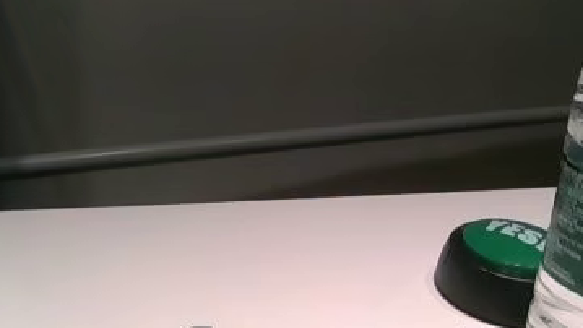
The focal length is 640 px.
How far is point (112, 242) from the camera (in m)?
0.43
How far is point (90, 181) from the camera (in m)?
0.93
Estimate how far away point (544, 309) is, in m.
0.28
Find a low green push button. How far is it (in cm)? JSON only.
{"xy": [489, 265], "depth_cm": 36.3}
